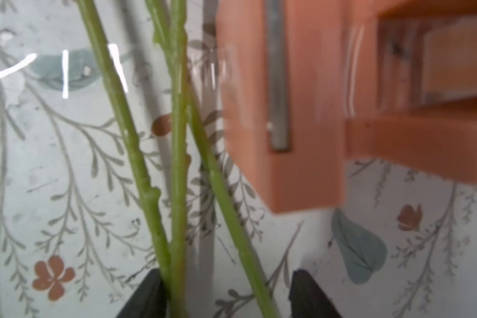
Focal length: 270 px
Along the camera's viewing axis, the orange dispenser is 1.5 in out.
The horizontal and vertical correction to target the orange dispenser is 0.4 in right and 3.4 in up.
